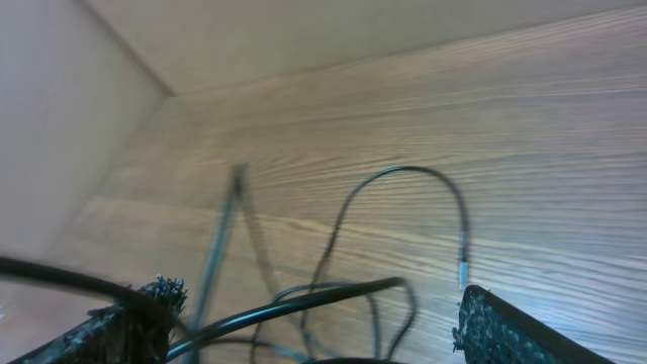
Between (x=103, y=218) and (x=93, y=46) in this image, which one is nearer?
(x=103, y=218)

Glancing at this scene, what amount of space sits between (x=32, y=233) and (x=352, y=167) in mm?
811

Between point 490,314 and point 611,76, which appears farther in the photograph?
point 611,76

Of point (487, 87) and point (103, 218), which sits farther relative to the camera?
point (103, 218)

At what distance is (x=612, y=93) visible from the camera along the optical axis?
0.393 meters

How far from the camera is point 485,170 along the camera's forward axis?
41.0cm

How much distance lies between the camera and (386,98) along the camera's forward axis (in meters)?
0.569

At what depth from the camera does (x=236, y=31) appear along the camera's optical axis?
740mm

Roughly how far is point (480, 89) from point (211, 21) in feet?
1.941

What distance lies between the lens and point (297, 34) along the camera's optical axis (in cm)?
68.7

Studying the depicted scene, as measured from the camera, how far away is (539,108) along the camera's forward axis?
1.397 feet

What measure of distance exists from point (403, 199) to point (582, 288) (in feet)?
0.670

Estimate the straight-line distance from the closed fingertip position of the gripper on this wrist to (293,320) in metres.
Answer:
0.345

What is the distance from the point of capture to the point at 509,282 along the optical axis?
328 millimetres

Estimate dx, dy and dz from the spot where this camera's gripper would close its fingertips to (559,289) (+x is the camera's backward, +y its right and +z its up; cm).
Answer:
(-21.1, 22.4, -6.8)

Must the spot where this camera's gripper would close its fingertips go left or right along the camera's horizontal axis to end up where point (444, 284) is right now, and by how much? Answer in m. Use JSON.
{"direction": "right", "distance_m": 0.134}

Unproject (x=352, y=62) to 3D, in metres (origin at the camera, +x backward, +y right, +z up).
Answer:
(-0.684, 0.066, 0.246)

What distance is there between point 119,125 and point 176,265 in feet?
1.963

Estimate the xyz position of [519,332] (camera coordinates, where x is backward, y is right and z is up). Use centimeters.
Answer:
(-6.7, 4.1, -3.1)

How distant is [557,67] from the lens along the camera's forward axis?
45.0 centimetres

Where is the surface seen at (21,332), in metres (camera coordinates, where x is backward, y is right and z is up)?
(-0.653, -0.599, -0.304)

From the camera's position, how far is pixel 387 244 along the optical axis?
41.1 cm

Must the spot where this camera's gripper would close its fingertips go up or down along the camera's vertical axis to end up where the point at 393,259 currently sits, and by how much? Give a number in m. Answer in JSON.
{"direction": "down", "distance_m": 0.061}

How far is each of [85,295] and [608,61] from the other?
0.932 m

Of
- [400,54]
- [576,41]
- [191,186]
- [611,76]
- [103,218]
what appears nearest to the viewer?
[611,76]

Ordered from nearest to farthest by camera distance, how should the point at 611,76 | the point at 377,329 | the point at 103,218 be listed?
1. the point at 377,329
2. the point at 611,76
3. the point at 103,218

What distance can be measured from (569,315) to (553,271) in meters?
0.041
